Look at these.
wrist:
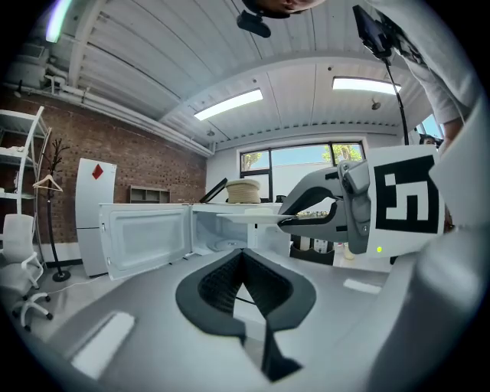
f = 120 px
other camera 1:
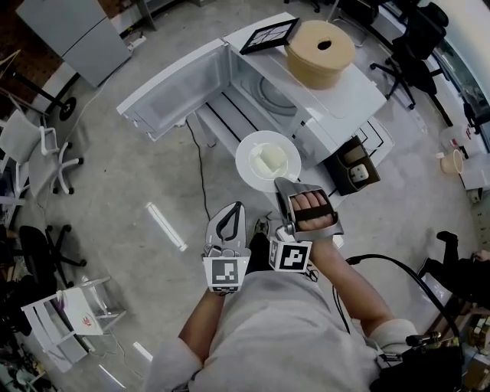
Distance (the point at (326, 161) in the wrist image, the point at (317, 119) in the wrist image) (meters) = 1.03
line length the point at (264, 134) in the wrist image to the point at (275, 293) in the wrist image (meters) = 3.17
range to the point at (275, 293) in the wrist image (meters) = 0.07
